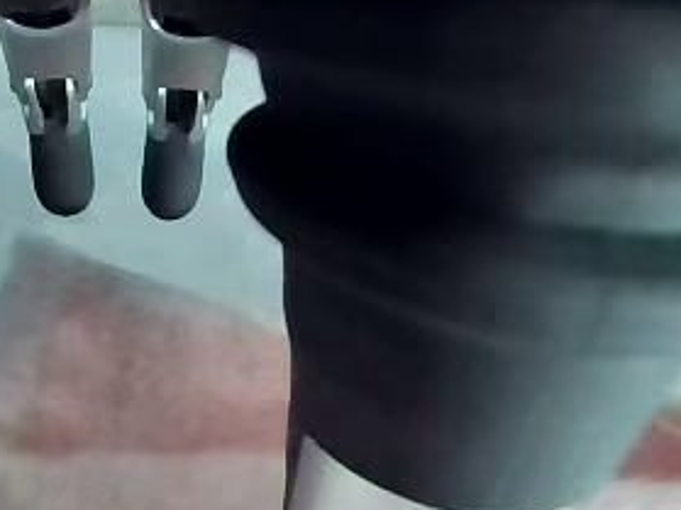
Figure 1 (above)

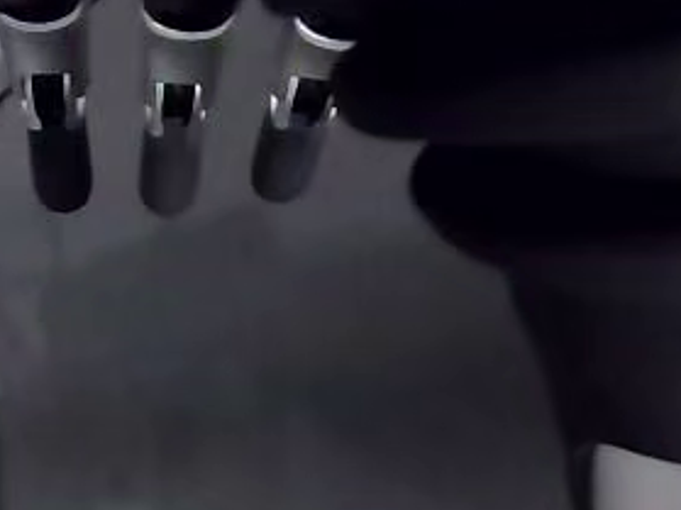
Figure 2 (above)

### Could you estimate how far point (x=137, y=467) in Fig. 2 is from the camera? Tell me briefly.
Somewhere near 0.277 m.

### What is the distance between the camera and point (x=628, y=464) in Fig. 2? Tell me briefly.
0.086 m, roughly.

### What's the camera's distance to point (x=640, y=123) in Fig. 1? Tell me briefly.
0.051 m.

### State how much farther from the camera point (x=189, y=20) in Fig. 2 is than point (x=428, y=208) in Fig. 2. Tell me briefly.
Point (x=189, y=20) in Fig. 2 is farther by 0.033 m.

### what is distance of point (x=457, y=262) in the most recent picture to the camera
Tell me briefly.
0.190 m or so.

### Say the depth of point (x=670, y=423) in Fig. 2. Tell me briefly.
0.079 m.

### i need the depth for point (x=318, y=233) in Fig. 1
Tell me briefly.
0.061 m.

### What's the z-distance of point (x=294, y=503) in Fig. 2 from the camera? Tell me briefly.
Its depth is about 0.227 m.

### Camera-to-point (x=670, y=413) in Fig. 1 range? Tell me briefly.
Looks like 0.175 m.

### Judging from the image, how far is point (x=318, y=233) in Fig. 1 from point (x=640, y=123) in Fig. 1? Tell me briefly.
It comes to 0.023 m.

